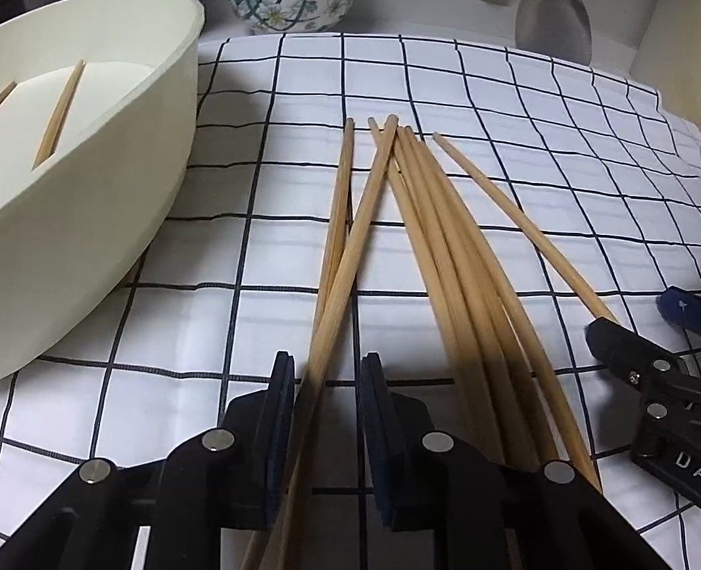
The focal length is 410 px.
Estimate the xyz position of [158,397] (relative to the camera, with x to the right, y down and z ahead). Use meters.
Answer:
(-0.067, 0.040, 0.127)

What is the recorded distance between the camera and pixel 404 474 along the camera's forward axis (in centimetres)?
7.6

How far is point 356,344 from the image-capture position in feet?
0.490

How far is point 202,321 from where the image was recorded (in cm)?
14.7

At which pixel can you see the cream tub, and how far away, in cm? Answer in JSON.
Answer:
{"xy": [169, 100], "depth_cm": 12.0}

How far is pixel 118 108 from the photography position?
0.092 metres

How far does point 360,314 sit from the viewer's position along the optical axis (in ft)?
0.516

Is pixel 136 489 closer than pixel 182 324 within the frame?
Yes

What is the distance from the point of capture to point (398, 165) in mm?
209

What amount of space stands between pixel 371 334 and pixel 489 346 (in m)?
0.046

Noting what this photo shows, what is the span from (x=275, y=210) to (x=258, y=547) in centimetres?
14.1

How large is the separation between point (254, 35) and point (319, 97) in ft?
0.332

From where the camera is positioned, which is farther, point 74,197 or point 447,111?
point 447,111

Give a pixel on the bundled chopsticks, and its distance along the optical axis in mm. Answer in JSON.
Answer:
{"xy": [465, 284], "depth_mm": 164}

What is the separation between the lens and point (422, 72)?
0.266 m

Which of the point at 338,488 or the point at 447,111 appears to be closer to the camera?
the point at 338,488

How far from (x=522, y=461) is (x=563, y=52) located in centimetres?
35.9

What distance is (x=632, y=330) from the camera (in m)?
0.165

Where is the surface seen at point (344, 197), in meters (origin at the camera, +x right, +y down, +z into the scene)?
(-0.003, -0.042, 0.192)
